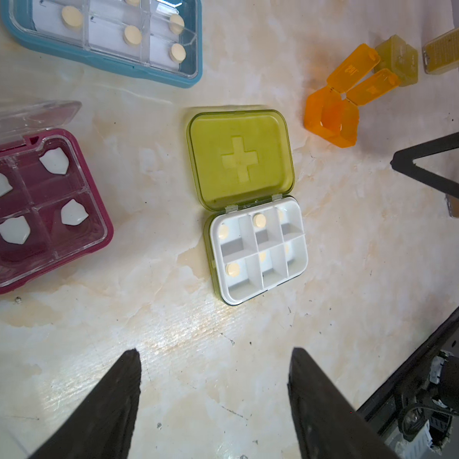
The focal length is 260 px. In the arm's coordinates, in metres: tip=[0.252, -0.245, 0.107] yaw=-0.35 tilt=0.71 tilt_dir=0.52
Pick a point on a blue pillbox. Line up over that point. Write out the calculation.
Blue pillbox: pixel (104, 35)
Where the gripper would land: (144, 308)
Offset right in the image: about -0.029 m
Offset up in the image: about 0.165 m
Image right, in the arm's axes = (cos(yaw), sin(yaw)) = (cos(-0.35), sin(-0.35)) = (0.939, -0.343)
Image up, in the arm's axes = (-sin(yaw), cos(yaw)) = (0.343, 0.939)
Move = offset right * image right + offset up * image up = -0.029 * (0.939, -0.343) + 0.165 * (0.343, 0.939) = (0.029, 0.165) m
Target = tip + move = (0.252, -0.245) + (0.029, 0.165) = (0.281, -0.080) m
Length of the move = sqrt(0.029^2 + 0.165^2) = 0.168 m
Lined up before the move (within 0.02 m)? 0.168 >= 0.02, so no
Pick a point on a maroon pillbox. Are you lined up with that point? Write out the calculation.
Maroon pillbox: pixel (16, 210)
Where the gripper would land: (144, 308)
Offset right in the image: about -0.072 m
Offset up in the image: about 0.059 m
Image right, in the arm's axes = (cos(yaw), sin(yaw)) = (cos(-0.35), sin(-0.35)) = (0.939, -0.343)
Image up, in the arm's axes = (-sin(yaw), cos(yaw)) = (0.343, 0.939)
Move = offset right * image right + offset up * image up = -0.072 * (0.939, -0.343) + 0.059 * (0.343, 0.939) = (-0.047, 0.080) m
Target = tip + move = (0.252, -0.245) + (-0.047, 0.080) = (0.205, -0.165) m
Length of the move = sqrt((-0.047)^2 + 0.080^2) = 0.093 m
Lined up (within 0.02 m)? 0.093 >= 0.02, so no
